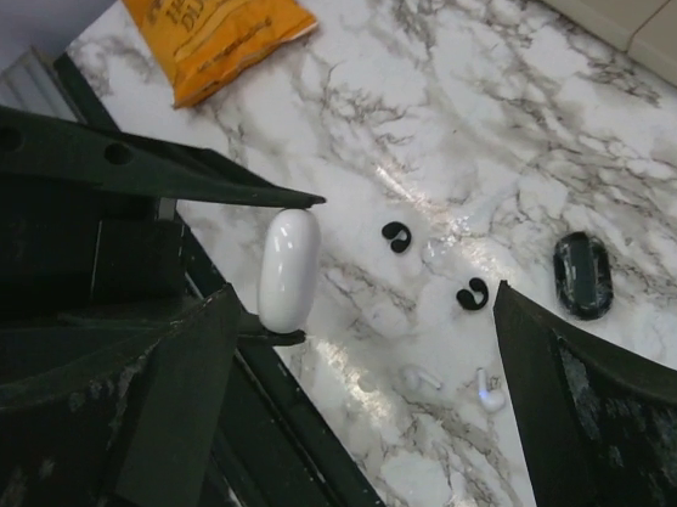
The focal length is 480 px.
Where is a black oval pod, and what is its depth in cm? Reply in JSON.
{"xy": [585, 272], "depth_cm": 34.6}
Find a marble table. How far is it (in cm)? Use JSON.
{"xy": [672, 146], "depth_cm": 37.9}
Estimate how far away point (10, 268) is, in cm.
17.3
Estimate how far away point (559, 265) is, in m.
0.36
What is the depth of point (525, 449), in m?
0.12
